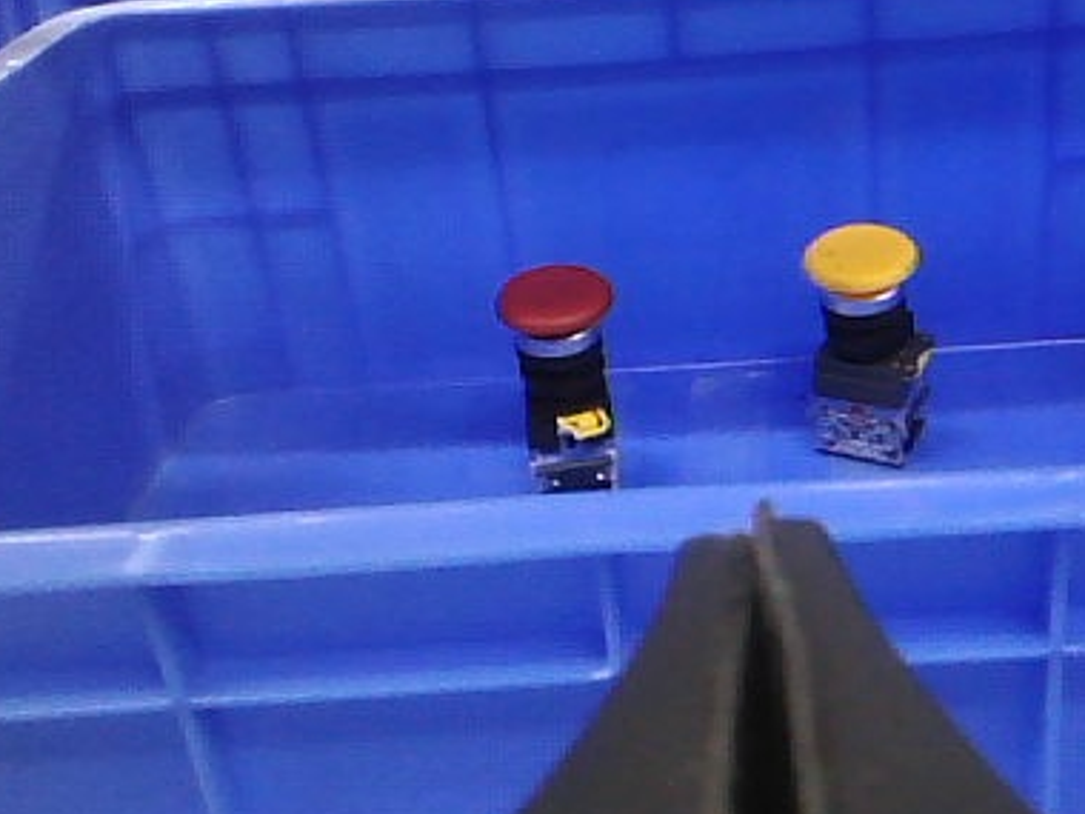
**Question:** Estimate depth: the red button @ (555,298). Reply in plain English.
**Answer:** The depth at the red button @ (555,298) is 17.8 inches.

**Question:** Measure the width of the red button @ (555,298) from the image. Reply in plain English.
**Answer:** To fit around the red button @ (555,298), the fingers should spread 1.5 inches.

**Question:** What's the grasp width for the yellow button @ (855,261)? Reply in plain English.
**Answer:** A grasp on the yellow button @ (855,261) requires a jaw opening of about 1.5 inches.

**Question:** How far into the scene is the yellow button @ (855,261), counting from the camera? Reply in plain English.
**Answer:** In this image, the depth of the yellow button @ (855,261) is roughly 18.0 inches.

